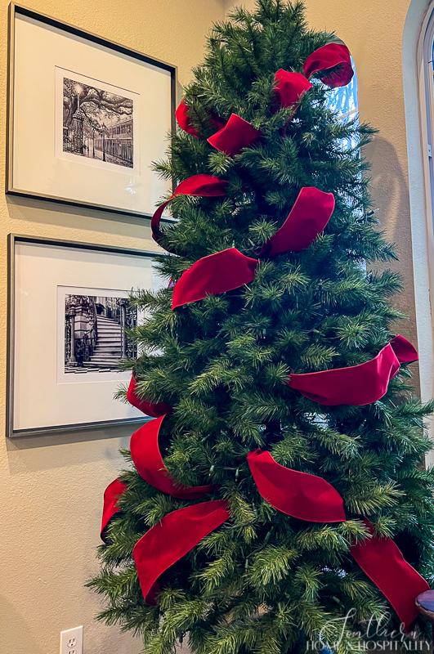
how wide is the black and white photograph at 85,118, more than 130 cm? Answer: No.
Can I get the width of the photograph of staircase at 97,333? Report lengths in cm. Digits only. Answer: 22
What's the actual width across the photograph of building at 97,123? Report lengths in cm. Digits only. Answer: 23
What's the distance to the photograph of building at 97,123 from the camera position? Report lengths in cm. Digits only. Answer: 177
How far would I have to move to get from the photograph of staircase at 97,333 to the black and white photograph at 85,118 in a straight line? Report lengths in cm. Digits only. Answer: 58
